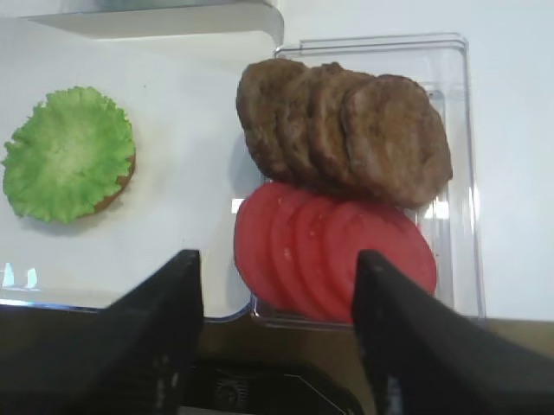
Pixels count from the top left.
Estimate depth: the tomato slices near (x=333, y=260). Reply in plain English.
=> Approximately 9.9 in.
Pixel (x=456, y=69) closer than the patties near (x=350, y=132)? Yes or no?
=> no
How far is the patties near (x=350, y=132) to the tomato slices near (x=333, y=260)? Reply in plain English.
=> About 3.1 in, straight-line.
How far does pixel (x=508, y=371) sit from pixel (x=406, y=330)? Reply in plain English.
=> Close to 0.8 in.
